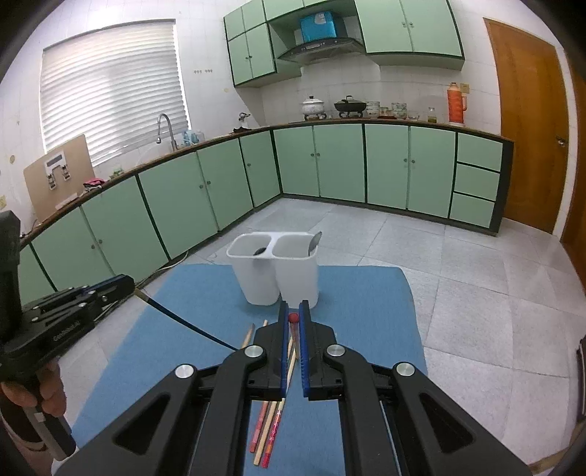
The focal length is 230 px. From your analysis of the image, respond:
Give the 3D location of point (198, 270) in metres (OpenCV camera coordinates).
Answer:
(-0.249, 0.056, 0.552)

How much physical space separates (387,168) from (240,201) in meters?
1.266

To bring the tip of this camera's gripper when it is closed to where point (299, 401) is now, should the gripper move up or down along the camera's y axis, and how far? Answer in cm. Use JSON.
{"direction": "down", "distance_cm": 17.1}

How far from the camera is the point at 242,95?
2157 millimetres

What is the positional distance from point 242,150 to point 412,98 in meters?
1.654

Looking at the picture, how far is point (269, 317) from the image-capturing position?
398 millimetres

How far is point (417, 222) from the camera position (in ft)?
5.197

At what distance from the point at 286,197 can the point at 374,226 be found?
3.594 ft

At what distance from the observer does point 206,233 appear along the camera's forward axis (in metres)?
1.696

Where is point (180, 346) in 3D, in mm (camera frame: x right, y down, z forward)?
(-210, 181, 352)

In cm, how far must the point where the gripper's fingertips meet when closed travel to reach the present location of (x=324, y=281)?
33.9

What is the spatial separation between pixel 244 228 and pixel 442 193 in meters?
1.638

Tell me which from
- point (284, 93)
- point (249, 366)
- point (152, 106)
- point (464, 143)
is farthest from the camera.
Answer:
point (284, 93)

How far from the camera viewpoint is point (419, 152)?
1.347 m

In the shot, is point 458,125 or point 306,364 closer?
point 306,364

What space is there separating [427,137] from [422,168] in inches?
9.76

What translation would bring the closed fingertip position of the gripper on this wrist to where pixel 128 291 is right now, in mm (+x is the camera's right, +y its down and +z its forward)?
(-156, 3, 37)

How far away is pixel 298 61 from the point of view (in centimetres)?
171.2

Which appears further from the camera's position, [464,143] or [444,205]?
[444,205]

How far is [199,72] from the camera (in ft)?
5.339

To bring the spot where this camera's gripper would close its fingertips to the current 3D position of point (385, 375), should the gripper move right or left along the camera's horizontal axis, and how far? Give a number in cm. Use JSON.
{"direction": "right", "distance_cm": 3.0}

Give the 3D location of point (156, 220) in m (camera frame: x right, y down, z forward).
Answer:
(-0.941, -0.197, 1.332)

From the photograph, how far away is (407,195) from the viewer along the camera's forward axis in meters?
1.592

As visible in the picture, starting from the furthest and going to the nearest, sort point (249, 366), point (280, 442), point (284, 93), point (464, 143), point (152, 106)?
point (284, 93) > point (152, 106) > point (464, 143) > point (280, 442) > point (249, 366)

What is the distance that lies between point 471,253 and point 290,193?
5.841 ft

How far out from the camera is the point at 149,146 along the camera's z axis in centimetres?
153.4

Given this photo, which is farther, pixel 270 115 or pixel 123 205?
pixel 270 115
